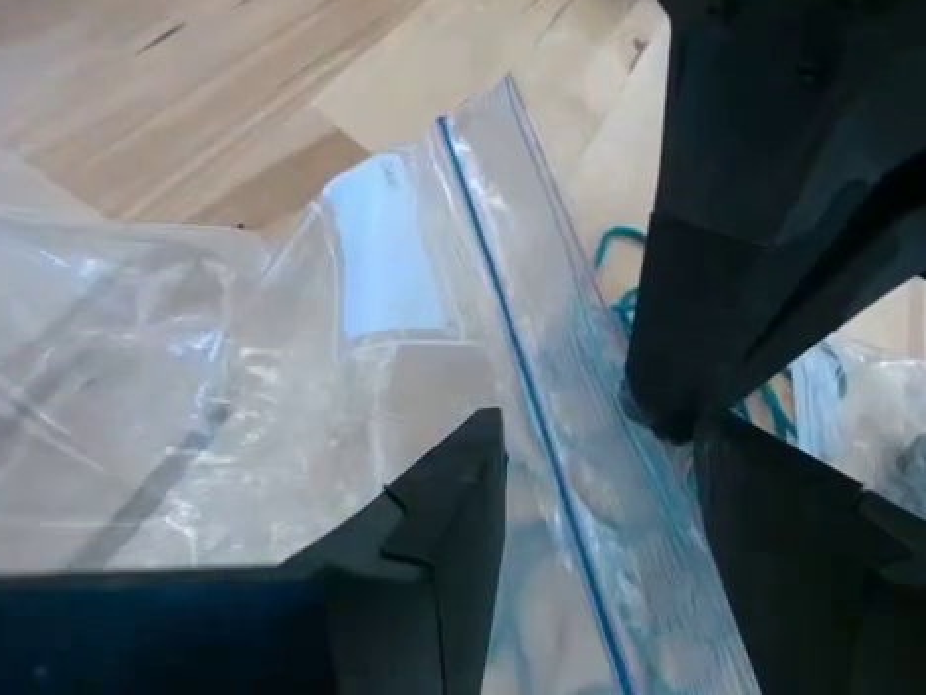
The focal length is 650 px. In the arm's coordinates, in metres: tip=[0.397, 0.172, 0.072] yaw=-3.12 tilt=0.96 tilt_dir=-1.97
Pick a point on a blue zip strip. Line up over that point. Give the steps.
Blue zip strip: at (517, 347)
Where the gripper would land: (423, 532)
Offset right in the image: about 0.027 m
Offset up in the image: about 0.063 m
Image right, in the arm's axes = (cos(yaw), sin(yaw)) = (cos(-3.12), sin(-3.12)) = (-1.000, -0.022)
Image up, in the arm's axes = (-sin(yaw), cos(yaw)) = (0.022, -1.000)
Move = offset right * image right + offset up * image up = 0.027 * (-1.000, -0.022) + 0.063 * (0.022, -1.000) = (-0.026, -0.064) m
Target = tip + move = (0.397, 0.172) + (-0.026, -0.064) = (0.371, 0.108) m
Length of the move = sqrt((-0.026)^2 + (-0.064)^2) = 0.069 m
Lined up to begin with (within 0.02 m)? 0.069 >= 0.02, so no
